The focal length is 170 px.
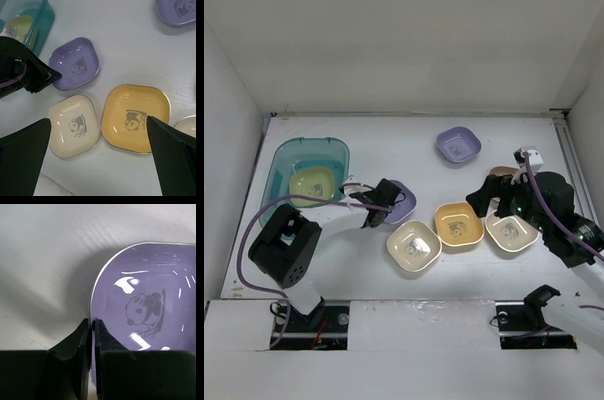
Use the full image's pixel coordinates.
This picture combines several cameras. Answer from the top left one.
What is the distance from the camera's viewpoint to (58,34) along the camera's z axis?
0.555m

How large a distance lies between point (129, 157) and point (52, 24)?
491mm

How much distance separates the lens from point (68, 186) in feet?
1.357

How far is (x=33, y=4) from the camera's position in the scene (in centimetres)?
64.8

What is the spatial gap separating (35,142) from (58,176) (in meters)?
0.360

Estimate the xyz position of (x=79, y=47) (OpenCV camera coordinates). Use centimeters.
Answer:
(-5.4, -14.6, 48.5)

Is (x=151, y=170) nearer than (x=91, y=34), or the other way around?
(x=151, y=170)

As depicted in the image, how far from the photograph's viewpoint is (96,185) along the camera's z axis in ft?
1.273

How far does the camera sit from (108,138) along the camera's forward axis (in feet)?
1.253

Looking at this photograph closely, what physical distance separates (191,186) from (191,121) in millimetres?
307

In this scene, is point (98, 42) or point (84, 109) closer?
point (84, 109)

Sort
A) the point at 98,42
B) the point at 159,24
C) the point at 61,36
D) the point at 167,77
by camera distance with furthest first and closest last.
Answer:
the point at 61,36
the point at 98,42
the point at 159,24
the point at 167,77

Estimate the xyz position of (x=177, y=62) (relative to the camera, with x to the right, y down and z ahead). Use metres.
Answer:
(0.188, -0.084, 0.385)

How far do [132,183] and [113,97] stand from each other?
195mm

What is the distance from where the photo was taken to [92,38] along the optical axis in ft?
1.635

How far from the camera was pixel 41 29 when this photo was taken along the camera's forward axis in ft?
1.807

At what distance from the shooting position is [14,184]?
9.1cm

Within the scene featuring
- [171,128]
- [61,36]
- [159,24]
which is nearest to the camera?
[171,128]

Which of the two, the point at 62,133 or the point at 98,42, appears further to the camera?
the point at 98,42

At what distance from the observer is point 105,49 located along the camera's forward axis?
0.471 meters

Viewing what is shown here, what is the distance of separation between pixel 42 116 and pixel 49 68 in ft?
0.476

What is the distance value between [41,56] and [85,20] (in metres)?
0.184

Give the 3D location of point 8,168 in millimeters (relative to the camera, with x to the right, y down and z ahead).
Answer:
(-45, 36, 86)
